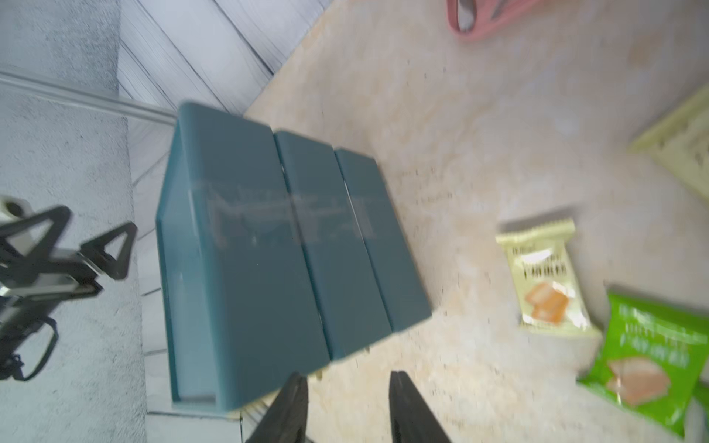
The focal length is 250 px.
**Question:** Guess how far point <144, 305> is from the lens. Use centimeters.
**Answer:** Looks like 65.6 centimeters.

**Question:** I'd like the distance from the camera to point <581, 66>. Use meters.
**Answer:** I'd say 0.193 meters.

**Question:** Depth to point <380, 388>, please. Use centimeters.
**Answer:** The camera is 34.9 centimeters from point <380, 388>.

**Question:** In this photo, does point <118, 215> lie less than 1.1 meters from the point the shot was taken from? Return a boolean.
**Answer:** true

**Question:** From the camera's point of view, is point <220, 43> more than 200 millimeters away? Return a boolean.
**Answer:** true

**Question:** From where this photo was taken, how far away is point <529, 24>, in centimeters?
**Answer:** About 21.6 centimeters.

